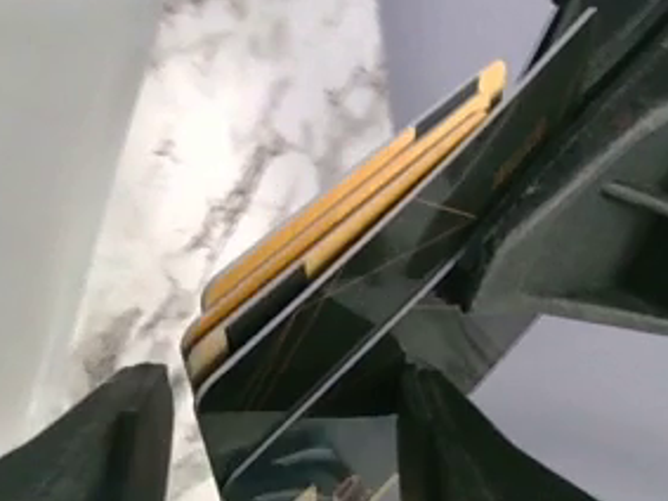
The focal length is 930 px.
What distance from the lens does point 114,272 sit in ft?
1.194

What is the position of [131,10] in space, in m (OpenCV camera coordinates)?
(-0.050, -0.059, 0.227)

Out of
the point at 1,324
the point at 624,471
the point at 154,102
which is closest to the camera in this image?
the point at 1,324

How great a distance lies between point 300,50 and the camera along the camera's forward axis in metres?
0.498

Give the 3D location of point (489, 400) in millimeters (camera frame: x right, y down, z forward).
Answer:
(137, 132, 814)

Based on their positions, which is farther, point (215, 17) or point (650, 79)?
point (215, 17)

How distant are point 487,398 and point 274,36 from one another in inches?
17.73

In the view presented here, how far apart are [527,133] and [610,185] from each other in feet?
0.080

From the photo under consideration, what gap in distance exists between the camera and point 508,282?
146 millimetres

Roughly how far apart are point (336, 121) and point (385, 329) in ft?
1.377

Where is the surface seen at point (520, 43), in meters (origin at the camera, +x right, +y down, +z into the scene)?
(0.119, -0.132, 0.594)

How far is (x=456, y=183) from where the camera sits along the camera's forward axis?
0.140m

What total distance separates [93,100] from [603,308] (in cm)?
12.8

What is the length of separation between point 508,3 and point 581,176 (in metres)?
0.464

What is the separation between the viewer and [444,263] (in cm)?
14.4

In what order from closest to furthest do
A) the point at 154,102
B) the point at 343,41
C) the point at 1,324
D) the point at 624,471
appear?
the point at 1,324 → the point at 154,102 → the point at 343,41 → the point at 624,471

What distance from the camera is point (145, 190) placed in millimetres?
377

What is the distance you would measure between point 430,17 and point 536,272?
18.85 inches

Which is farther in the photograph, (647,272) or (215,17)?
(215,17)

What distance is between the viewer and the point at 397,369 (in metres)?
0.149

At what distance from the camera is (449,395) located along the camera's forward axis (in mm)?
125

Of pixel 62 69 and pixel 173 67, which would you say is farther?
pixel 173 67

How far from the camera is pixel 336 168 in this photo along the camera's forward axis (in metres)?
0.562
